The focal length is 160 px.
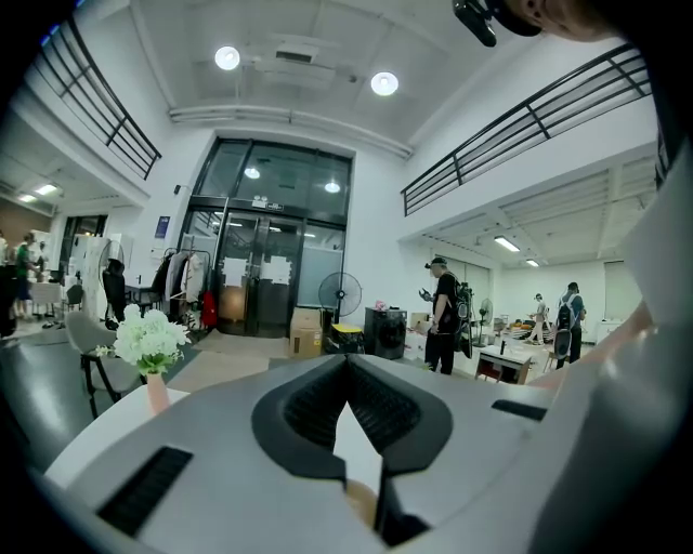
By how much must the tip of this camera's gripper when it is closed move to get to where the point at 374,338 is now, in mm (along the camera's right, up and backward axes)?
(500, -1099, -2754)

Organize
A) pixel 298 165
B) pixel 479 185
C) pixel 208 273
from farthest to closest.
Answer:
pixel 298 165, pixel 208 273, pixel 479 185

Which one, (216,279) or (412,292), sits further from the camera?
(412,292)

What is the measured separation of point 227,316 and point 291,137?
458.7 centimetres

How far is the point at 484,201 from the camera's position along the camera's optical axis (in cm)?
192.5

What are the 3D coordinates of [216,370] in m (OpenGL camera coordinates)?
(-1.703, -1.257, -1.644)

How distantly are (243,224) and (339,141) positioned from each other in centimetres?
331.1

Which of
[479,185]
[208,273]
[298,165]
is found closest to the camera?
[479,185]

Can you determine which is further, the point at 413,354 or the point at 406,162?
the point at 406,162

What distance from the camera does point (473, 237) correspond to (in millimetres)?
3752

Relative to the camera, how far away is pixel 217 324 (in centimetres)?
293.0

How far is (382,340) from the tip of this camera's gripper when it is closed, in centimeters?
304.0

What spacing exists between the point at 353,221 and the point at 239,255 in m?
2.655

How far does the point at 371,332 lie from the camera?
9.665ft

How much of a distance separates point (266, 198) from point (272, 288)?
2.083m

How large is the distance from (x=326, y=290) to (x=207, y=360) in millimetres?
2568

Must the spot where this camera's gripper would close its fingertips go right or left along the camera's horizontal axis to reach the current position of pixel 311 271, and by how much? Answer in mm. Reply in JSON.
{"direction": "left", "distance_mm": 795}

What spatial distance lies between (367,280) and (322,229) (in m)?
1.606

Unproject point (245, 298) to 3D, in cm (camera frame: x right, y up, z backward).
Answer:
(-213.6, -49.1, -315.8)

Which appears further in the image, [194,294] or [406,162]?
[406,162]

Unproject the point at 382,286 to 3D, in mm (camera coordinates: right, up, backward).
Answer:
(880, -270, -3893)

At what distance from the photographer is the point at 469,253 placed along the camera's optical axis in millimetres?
5065

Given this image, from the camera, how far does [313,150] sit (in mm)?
3899

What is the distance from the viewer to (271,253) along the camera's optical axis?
3.377m

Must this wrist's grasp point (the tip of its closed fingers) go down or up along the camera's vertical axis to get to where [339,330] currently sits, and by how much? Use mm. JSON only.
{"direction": "down", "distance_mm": 847}

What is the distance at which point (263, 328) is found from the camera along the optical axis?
10.644 ft

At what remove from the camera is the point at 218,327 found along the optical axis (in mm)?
2929
